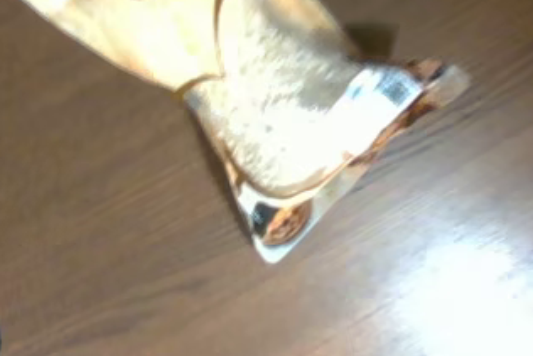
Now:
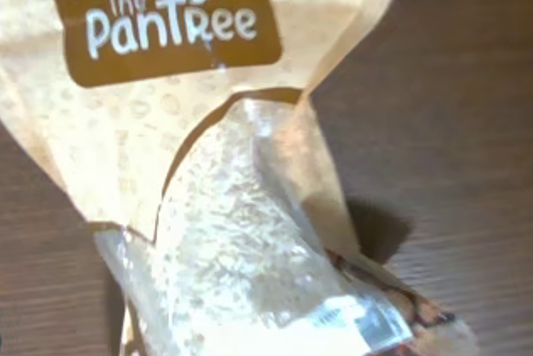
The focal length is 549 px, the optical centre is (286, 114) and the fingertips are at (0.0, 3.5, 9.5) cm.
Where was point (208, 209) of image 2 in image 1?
[251, 59]
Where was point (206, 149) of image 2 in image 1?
[231, 5]
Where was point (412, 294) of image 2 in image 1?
[411, 62]
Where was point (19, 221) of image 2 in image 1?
[127, 133]
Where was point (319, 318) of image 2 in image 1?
[352, 94]
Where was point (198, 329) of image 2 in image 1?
[278, 144]
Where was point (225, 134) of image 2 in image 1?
out of view
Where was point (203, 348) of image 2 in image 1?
[287, 156]
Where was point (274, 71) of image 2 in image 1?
out of view
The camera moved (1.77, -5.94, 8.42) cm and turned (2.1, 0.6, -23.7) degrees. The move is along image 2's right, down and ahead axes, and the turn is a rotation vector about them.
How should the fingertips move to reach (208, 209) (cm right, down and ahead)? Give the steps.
In image 1: (251, 59)
Lens distortion: small
Without the rotation = (251, 59) rotated by (-2.1, -0.6, 23.7) degrees = (266, 68)
Parallax in y = 68 - 209 = -141 px
Pixels from centre = 68 - 114 = -46 px
Depth = (focal length * move down - pixels from centre * move ahead) / parallax = (549 * (-5.94) - (-46) * 8.42) / (-141) = (-3261.06 - (-387.32)) / (-141) = -2873.74 / (-141) = 20.4 cm
Right of the camera = (x - centre x) * depth / focal length = (208 - 286) * 20.4 / 549 = -2.9 cm
Down from the camera = (y - centre y) * depth / focal length = (209 - 114) * 20.4 / 549 = 3.5 cm
Offset = (right, down, depth) - fingertips = (-2.9, 3.5, 20.4) - (0.0, 3.5, 9.5) = (-2.9, 0.0, 10.9) cm
Between the fingers? no
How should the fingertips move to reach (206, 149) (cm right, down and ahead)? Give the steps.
In image 1: (231, 5)
Lens distortion: small
Without the rotation = (231, 5) rotated by (-2.1, -0.6, 23.7) degrees = (270, 11)
Parallax in y = 11 - 149 = -138 px
Pixels from centre = 11 - 114 = -103 px
Depth = (focal length * move down - pixels from centre * move ahead) / parallax = (549 * (-5.94) - (-103) * 8.42) / (-138) = (-3261.06 - (-867.26)) / (-138) = -2393.8 / (-138) = 17.3 cm
Right of the camera = (x - centre x) * depth / focal length = (206 - 286) * 17.3 / 549 = -2.5 cm
Down from the camera = (y - centre y) * depth / focal length = (149 - 114) * 17.3 / 549 = 1.1 cm
Offset = (right, down, depth) - fingertips = (-2.5, 1.1, 17.3) - (0.0, 3.5, 9.5) = (-2.5, -2.4, 7.8) cm
Between the fingers? no
